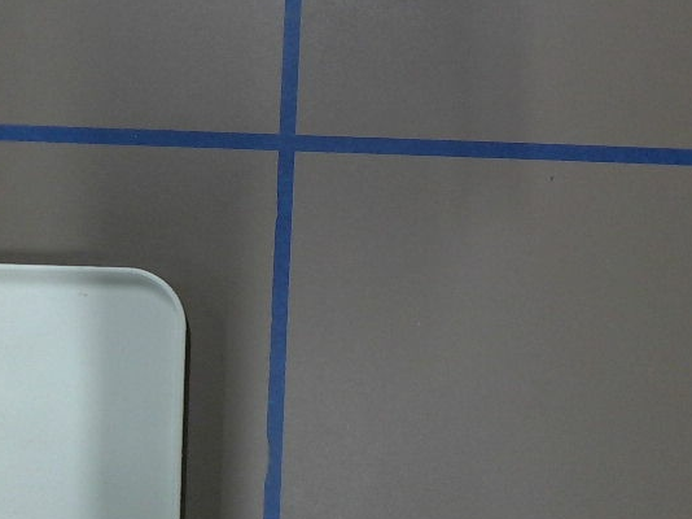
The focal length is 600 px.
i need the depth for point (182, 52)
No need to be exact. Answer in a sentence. It's roughly 368 mm from the lens.
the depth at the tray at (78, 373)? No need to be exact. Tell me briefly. Depth: 367 mm.
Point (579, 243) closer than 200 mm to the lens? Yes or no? no
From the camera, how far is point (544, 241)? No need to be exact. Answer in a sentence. It's 374 mm away.
